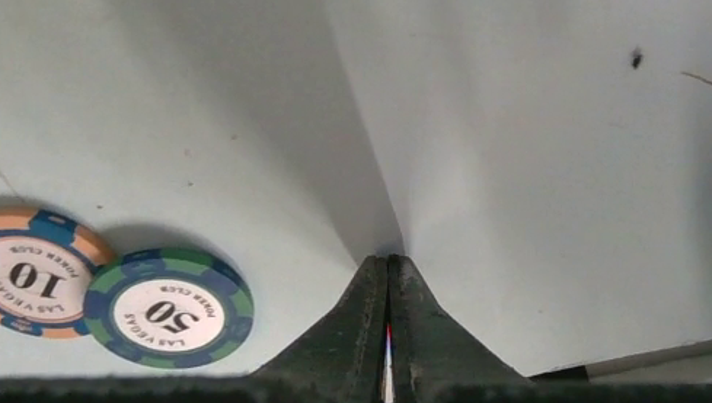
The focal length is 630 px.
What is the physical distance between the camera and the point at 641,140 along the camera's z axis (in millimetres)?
128

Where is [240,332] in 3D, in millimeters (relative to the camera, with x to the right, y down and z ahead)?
(-29, 33, 161)

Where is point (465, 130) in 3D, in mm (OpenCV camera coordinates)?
(23, -15, 128)

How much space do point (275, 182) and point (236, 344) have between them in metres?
0.052

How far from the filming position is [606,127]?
12.6 cm

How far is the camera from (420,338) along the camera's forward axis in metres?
0.093

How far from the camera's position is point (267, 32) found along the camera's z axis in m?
0.117

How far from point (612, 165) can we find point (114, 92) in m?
0.103

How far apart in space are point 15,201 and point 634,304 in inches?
5.87

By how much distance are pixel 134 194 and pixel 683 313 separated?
0.454 ft

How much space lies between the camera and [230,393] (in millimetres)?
35

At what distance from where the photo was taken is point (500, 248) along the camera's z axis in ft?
0.480

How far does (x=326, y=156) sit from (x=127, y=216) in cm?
4.8

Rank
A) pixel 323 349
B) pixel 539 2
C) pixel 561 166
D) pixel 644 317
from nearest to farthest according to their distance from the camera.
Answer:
1. pixel 323 349
2. pixel 539 2
3. pixel 561 166
4. pixel 644 317

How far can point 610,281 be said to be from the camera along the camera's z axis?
5.98 inches

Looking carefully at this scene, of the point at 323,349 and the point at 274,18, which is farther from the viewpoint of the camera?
the point at 274,18

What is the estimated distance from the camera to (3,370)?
0.577ft

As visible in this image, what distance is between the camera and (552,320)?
0.526 ft

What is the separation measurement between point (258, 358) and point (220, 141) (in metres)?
0.068

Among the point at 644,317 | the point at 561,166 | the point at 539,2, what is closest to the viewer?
the point at 539,2

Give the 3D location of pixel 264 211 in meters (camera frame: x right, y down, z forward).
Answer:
(-0.020, 0.002, 0.141)

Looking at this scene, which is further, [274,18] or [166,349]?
[166,349]
